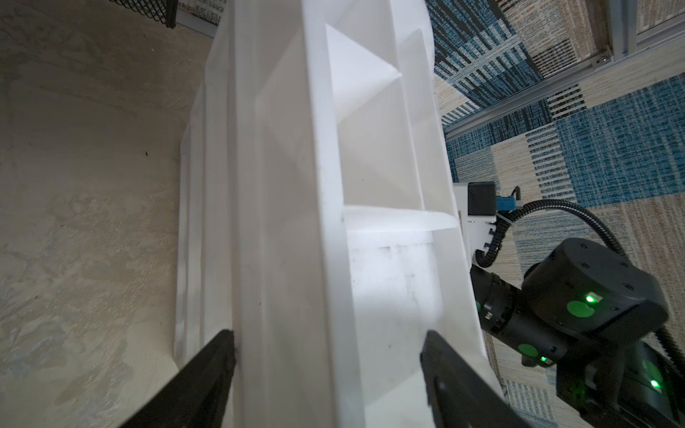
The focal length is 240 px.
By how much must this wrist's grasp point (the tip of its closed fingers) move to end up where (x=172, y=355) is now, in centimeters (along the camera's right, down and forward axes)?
(-16.0, 8.9, 14.6)

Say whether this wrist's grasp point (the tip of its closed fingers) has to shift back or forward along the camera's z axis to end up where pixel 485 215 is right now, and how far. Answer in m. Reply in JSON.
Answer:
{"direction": "forward", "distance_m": 0.159}

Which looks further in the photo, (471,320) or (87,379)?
(87,379)

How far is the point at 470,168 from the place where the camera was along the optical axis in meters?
0.772

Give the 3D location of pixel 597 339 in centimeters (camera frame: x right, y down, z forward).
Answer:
(23.4, 10.9, 21.0)

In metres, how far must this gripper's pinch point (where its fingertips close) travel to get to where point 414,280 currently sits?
0.091

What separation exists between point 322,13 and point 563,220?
0.782 m

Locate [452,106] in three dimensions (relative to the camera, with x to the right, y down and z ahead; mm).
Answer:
(344, -270, 678)

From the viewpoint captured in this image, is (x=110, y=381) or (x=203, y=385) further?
(x=110, y=381)

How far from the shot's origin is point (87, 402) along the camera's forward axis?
20.3cm

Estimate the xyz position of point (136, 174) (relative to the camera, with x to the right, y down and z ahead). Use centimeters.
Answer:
(-20.6, -3.3, 25.4)

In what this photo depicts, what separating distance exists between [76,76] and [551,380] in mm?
1032

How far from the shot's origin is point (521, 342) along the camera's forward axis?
24.5cm

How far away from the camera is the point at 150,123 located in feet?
0.889

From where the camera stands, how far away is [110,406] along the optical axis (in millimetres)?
209

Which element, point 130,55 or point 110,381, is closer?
point 110,381

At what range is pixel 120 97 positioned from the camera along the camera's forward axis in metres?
0.260

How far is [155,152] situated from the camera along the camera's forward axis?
26.8 centimetres

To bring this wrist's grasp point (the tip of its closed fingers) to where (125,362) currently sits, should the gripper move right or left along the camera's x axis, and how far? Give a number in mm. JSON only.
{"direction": "left", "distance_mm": 190}

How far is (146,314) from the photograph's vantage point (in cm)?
23.6

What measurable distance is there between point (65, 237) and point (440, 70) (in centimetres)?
65.6

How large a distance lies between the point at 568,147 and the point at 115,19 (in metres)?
0.893

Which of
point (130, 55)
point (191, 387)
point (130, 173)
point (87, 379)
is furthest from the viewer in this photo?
point (130, 55)

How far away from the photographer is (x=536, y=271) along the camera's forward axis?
0.240m

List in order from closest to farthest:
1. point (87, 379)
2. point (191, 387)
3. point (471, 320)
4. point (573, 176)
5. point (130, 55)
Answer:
point (191, 387)
point (471, 320)
point (87, 379)
point (130, 55)
point (573, 176)

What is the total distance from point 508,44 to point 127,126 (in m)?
0.665

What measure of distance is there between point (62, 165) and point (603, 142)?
0.932 metres
